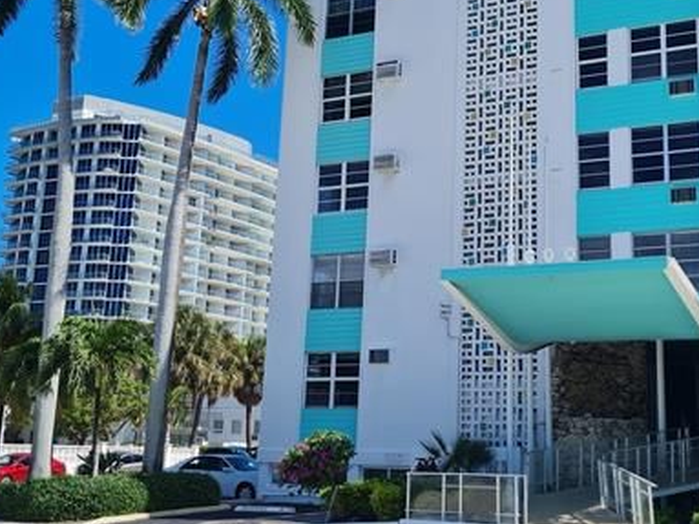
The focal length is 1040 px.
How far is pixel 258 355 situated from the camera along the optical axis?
224 ft

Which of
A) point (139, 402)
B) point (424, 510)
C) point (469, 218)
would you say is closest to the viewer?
point (424, 510)

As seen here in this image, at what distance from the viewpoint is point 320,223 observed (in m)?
32.6

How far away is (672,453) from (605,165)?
26.2 feet

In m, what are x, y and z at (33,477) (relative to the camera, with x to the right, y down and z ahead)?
(-7.62, 5.18, 26.81)

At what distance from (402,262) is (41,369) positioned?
10.2 m

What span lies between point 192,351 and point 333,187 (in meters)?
28.9

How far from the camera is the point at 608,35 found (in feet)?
93.9

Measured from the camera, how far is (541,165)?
28763 millimetres

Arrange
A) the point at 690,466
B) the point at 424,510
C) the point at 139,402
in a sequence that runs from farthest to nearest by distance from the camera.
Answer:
the point at 139,402
the point at 690,466
the point at 424,510

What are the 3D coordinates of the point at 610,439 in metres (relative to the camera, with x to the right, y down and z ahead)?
(6.65, 4.49, 26.59)

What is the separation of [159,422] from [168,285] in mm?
3631

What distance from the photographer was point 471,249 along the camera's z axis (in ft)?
97.1

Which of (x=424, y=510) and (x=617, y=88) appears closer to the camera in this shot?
(x=424, y=510)

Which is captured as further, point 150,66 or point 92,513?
point 150,66

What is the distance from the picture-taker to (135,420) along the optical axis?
231ft

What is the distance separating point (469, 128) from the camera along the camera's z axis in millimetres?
30234

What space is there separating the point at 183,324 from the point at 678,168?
38424 millimetres

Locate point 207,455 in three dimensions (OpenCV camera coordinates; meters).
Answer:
(-4.59, 6.27, 35.47)

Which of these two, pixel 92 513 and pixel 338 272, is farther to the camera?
pixel 338 272

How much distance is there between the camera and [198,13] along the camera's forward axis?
3021cm

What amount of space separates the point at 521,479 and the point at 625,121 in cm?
1140

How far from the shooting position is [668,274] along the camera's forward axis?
64.2 ft
